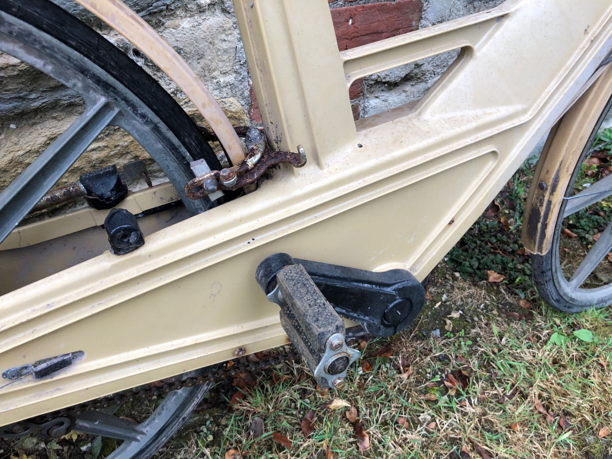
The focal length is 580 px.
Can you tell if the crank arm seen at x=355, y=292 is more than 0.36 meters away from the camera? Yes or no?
Yes
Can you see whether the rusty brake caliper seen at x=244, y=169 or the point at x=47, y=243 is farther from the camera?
point at x=47, y=243
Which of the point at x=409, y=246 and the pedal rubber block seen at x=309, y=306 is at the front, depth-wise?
pedal rubber block seen at x=309, y=306
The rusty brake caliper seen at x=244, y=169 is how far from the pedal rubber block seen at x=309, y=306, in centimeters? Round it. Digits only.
15
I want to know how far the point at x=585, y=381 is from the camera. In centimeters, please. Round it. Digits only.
91
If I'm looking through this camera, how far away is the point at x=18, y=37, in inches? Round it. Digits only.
20
